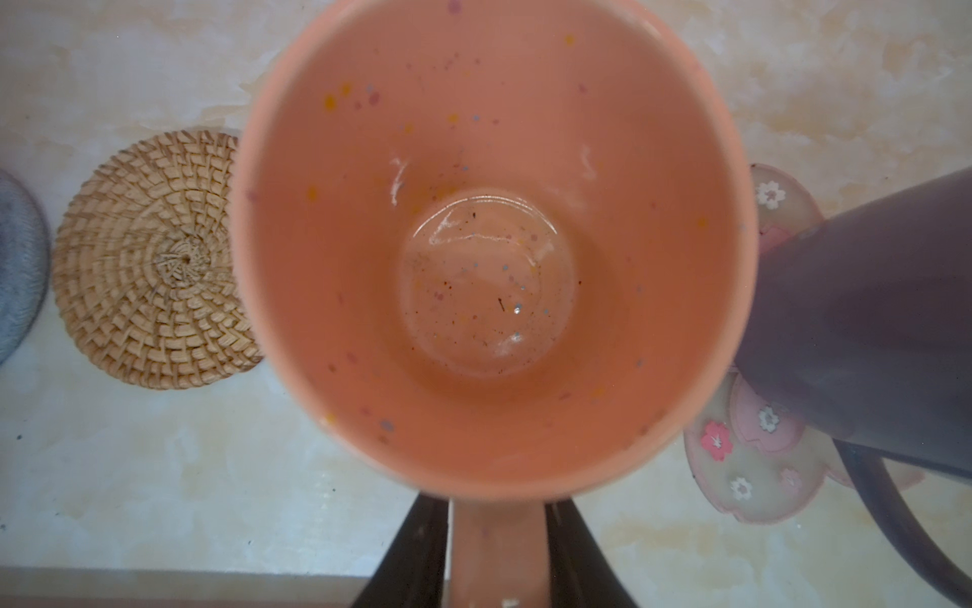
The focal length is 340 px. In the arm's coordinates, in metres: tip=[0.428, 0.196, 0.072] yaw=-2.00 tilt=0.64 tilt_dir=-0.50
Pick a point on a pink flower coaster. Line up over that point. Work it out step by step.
Pink flower coaster: pixel (736, 475)
Spot straight below the gripper: (489, 489)
Error right in the picture: about 0.116 m
Error up in the picture: about -0.015 m, after correcting for the viewing angle (in raw pixels, the point is above the landing spot)
Picture right, in the arm's axes = (cos(yaw), sin(yaw)) = (cos(-2.00), sin(-2.00)) = (-0.416, -0.909)
Picture up, in the arm's axes = (-sin(yaw), cos(yaw)) = (0.909, -0.416)
Move = error right * picture right + error up * picture up = 0.116 * (-0.416, -0.909) + (-0.015) * (0.909, -0.416) = (-0.062, -0.099) m
Target = tip + move = (0.428, 0.196) + (-0.062, -0.099) = (0.366, 0.097) m
Distance to move = sqrt((-0.062)^2 + (-0.099)^2) = 0.117 m
Already lined up (within 0.02 m)? 0.117 >= 0.02, so no
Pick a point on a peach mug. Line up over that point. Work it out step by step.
Peach mug: pixel (489, 263)
Spot straight below the gripper: (489, 489)
Error right in the picture: about 0.001 m
Error up in the picture: about 0.068 m
Picture right, in the arm's axes = (cos(yaw), sin(yaw)) = (cos(-2.00), sin(-2.00)) = (-0.416, -0.909)
Picture up, in the arm's axes = (-sin(yaw), cos(yaw)) = (0.909, -0.416)
Move = error right * picture right + error up * picture up = 0.001 * (-0.416, -0.909) + 0.068 * (0.909, -0.416) = (0.061, -0.029) m
Target = tip + move = (0.428, 0.196) + (0.061, -0.029) = (0.489, 0.167) m
Distance to move = sqrt(0.061^2 + (-0.029)^2) = 0.068 m
Already lined up (within 0.02 m)? 0.068 >= 0.02, so no
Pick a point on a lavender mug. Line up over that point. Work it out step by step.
Lavender mug: pixel (862, 316)
Spot straight below the gripper: (489, 489)
Error right in the picture: about 0.108 m
Error up in the picture: about 0.045 m
Picture right, in the arm's axes = (cos(yaw), sin(yaw)) = (cos(-2.00), sin(-2.00)) = (-0.416, -0.909)
Picture up, in the arm's axes = (-sin(yaw), cos(yaw)) = (0.909, -0.416)
Move = error right * picture right + error up * picture up = 0.108 * (-0.416, -0.909) + 0.045 * (0.909, -0.416) = (-0.004, -0.117) m
Target = tip + move = (0.428, 0.196) + (-0.004, -0.117) = (0.424, 0.079) m
Distance to move = sqrt((-0.004)^2 + (-0.117)^2) = 0.117 m
Already lined up (within 0.02 m)? 0.117 >= 0.02, so no
